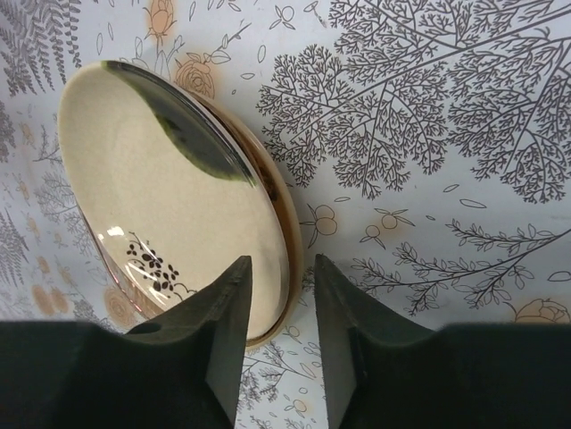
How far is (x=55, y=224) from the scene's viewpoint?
12.05 inches

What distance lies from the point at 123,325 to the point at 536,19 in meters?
0.33

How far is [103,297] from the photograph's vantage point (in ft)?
0.99

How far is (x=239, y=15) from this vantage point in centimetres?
15.6

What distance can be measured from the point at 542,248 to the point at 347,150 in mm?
81

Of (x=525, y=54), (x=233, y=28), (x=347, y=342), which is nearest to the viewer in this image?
(x=347, y=342)

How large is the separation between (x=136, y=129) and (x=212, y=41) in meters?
0.06

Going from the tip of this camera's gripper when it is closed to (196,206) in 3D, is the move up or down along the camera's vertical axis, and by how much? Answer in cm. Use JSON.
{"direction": "up", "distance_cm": 2.5}

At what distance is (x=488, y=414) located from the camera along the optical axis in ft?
0.10

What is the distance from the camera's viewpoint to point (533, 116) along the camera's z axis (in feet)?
0.37

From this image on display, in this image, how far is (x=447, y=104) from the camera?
0.12 metres

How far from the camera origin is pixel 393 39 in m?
0.13

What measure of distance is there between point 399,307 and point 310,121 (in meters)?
0.09

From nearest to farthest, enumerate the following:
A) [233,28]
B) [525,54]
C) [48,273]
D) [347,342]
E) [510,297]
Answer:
[347,342]
[525,54]
[510,297]
[233,28]
[48,273]

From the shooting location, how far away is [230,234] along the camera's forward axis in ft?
0.57

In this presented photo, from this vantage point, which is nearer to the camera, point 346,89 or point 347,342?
point 347,342

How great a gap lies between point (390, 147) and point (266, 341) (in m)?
0.11

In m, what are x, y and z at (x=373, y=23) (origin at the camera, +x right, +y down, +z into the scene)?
(0.033, -0.072, 0.129)

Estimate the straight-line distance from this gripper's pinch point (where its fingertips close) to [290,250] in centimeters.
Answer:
0.6

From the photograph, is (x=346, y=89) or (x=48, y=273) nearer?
(x=346, y=89)

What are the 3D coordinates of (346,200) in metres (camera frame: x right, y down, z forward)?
(0.027, -0.008, 0.157)

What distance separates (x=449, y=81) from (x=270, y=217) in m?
0.08

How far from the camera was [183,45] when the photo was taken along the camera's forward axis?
177 mm

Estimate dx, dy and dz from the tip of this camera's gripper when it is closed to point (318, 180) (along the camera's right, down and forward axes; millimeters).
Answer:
(17, -36, 12)

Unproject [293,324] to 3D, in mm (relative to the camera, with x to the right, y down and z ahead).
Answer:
(5, 60, 197)

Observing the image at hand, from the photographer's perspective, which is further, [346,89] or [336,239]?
[336,239]

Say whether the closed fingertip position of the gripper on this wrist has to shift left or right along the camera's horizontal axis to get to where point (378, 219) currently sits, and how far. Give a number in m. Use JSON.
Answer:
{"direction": "right", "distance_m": 0.042}
